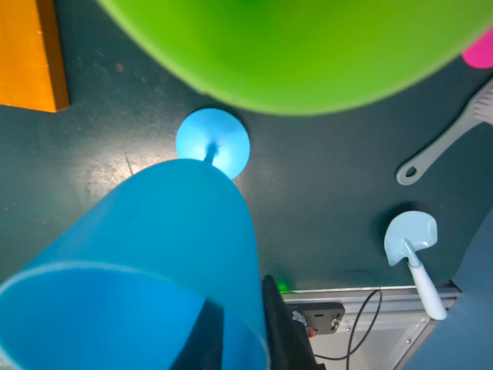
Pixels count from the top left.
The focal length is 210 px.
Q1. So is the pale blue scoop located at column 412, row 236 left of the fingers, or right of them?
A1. Should be right.

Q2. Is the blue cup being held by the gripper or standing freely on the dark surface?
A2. The blue cup is being held by the gripper.

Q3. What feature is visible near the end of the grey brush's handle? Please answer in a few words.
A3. A small hole

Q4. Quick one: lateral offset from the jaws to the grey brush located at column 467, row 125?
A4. I'd say 251 mm to the right.

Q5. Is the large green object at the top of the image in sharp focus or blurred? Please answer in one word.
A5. Blurred

